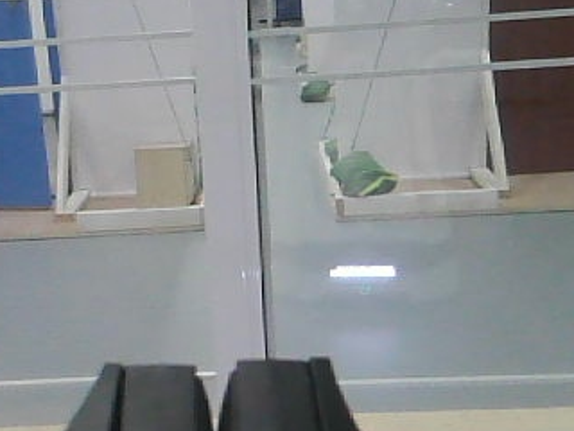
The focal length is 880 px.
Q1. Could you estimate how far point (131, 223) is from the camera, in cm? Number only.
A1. 134

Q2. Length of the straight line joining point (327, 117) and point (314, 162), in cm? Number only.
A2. 7

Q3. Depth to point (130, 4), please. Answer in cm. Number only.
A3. 125

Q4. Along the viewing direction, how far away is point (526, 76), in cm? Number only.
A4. 128

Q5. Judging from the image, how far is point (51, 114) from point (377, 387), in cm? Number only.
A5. 65

